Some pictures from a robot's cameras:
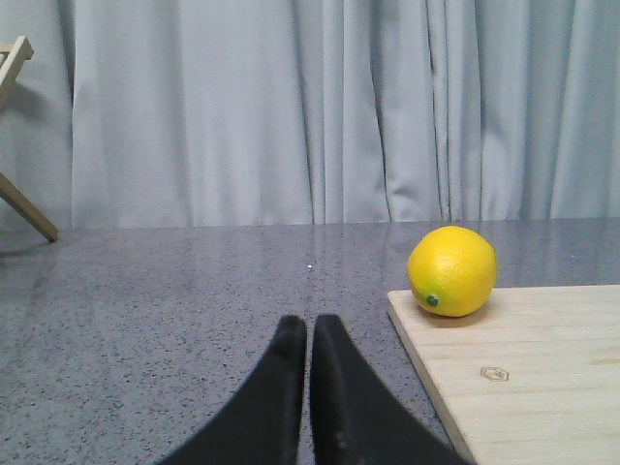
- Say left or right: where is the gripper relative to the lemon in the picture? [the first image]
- Left.
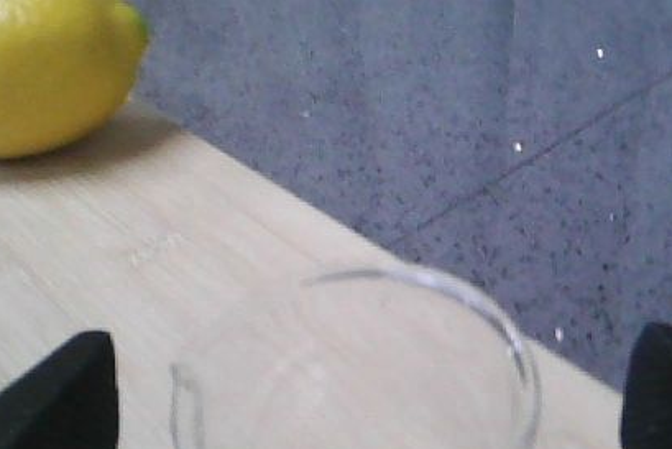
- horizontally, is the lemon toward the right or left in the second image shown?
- Left.
